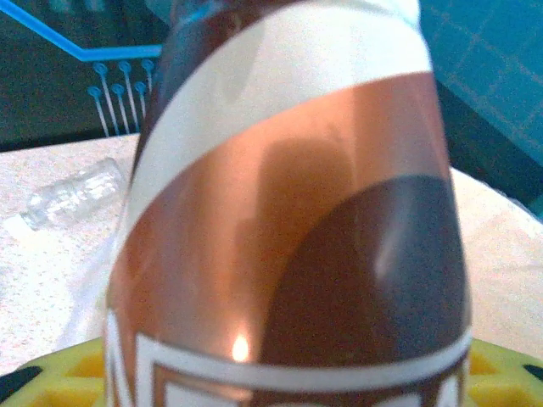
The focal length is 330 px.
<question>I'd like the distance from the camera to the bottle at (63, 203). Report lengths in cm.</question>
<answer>approximately 44.7 centimeters</answer>
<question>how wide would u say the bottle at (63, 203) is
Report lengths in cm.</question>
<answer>approximately 6.0 centimeters</answer>
